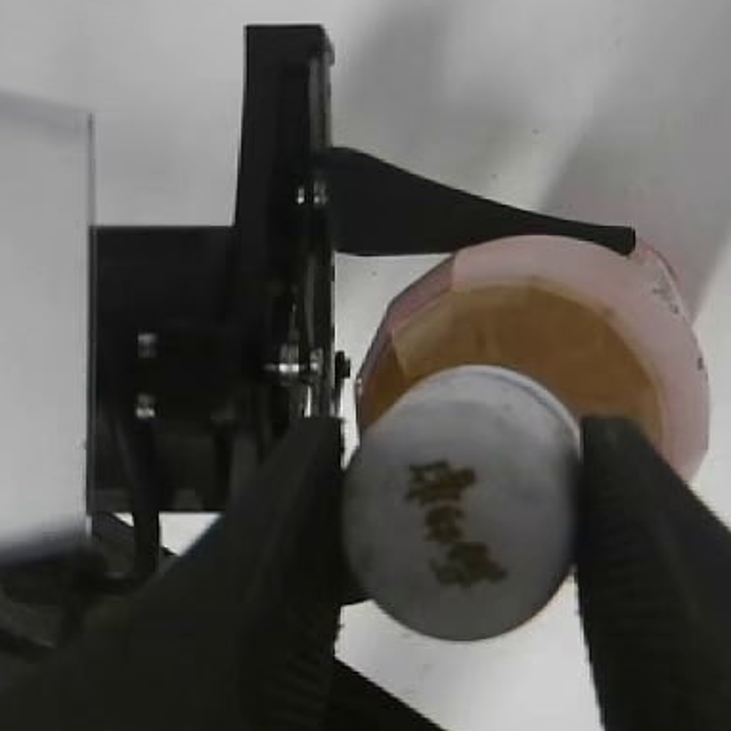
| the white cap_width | 0.026 m |
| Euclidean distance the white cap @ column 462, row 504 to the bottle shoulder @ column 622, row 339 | 0.052 m |
